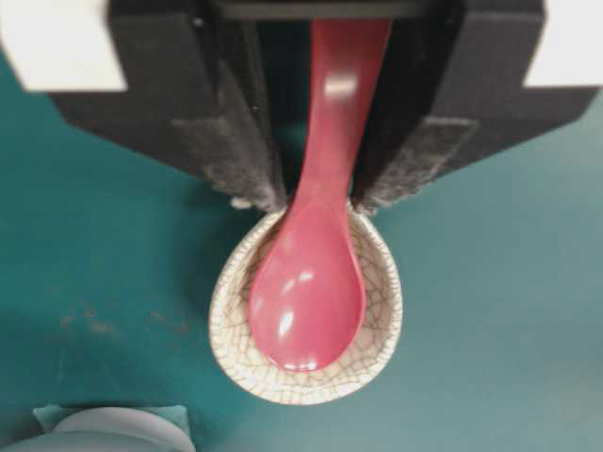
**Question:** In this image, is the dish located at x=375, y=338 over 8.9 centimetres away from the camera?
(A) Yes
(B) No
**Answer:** (A) Yes

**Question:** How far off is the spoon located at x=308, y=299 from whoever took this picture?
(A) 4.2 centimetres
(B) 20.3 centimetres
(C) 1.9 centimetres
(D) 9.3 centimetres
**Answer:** (B) 20.3 centimetres

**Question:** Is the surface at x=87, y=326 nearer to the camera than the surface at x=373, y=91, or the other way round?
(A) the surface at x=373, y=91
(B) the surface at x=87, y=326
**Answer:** (A) the surface at x=373, y=91

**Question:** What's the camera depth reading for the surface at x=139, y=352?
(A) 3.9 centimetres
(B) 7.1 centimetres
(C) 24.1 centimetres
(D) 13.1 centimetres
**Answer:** (C) 24.1 centimetres

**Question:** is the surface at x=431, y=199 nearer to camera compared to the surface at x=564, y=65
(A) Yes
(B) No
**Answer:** (B) No

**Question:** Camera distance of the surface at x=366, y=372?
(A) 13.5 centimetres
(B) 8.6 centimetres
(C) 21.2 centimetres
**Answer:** (C) 21.2 centimetres

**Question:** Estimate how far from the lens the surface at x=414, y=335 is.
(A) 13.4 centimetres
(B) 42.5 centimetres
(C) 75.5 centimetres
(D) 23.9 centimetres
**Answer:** (D) 23.9 centimetres

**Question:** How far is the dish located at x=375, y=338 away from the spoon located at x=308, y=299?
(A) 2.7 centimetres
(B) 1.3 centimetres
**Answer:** (A) 2.7 centimetres

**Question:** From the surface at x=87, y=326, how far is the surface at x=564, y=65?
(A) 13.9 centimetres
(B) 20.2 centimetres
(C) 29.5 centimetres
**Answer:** (B) 20.2 centimetres

